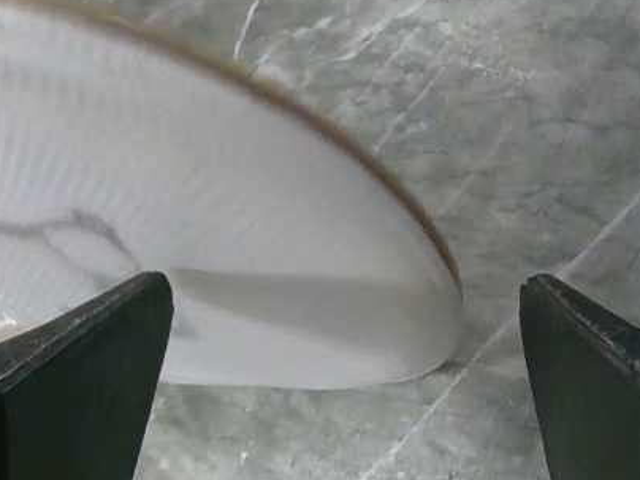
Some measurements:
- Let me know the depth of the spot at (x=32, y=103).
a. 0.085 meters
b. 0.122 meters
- b
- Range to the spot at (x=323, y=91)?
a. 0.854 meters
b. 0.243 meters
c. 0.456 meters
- b
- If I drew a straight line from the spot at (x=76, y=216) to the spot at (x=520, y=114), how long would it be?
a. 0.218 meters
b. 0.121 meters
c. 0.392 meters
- b
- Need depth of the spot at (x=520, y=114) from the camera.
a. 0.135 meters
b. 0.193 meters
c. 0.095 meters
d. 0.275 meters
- b
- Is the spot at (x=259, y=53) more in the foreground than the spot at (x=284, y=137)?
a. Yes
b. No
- b
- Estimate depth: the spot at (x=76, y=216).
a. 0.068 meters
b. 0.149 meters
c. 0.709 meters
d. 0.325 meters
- b
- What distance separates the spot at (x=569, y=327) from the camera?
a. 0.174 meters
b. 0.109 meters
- b
